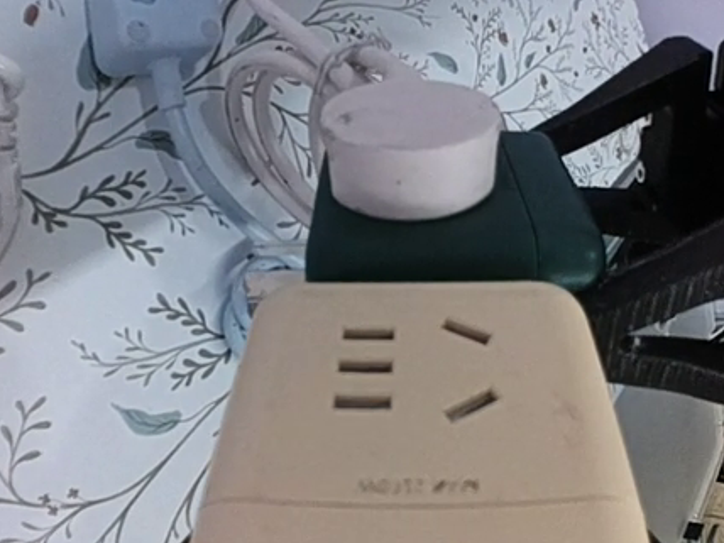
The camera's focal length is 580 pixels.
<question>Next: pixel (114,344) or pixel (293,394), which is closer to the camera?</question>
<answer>pixel (293,394)</answer>
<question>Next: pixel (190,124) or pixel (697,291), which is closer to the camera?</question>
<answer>pixel (697,291)</answer>
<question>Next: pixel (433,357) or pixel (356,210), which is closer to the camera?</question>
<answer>pixel (433,357)</answer>
